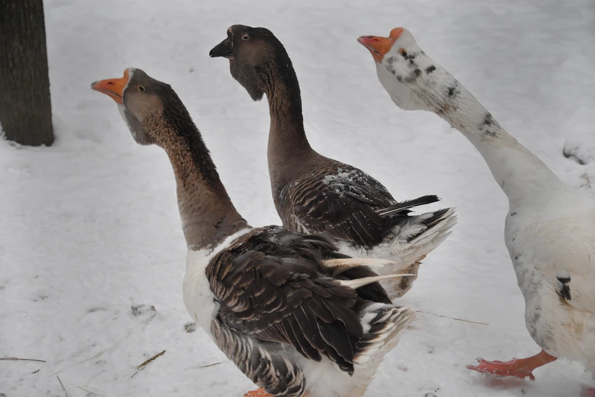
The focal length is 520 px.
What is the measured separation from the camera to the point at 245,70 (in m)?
4.09

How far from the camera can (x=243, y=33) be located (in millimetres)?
4020

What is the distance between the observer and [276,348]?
7.92 feet

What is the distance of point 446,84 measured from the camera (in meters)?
3.11

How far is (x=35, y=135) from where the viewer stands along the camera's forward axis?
5105 millimetres

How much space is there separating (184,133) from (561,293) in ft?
7.02

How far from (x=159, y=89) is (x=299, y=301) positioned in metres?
1.46

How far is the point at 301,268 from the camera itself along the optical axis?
234cm

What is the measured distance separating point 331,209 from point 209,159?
0.87 m

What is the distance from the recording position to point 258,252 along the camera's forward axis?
2441 millimetres

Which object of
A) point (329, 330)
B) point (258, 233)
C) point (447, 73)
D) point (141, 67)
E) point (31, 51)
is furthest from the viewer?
point (141, 67)

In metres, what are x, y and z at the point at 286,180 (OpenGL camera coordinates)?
(-0.09, 0.14, -3.89)

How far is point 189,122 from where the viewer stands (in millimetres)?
2961

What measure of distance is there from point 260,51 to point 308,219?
4.69 ft

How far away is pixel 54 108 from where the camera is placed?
225 inches

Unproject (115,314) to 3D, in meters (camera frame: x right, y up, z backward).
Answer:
(-1.18, -0.75, -3.39)

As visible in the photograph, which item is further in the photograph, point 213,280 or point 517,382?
point 517,382

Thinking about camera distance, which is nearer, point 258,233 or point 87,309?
point 258,233

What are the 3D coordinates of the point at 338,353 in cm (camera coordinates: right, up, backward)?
(17, -63, -213)

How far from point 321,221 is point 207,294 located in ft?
3.46

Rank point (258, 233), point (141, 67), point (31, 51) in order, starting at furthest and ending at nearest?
point (141, 67) → point (31, 51) → point (258, 233)

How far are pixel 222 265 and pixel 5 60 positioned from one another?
3.58 meters
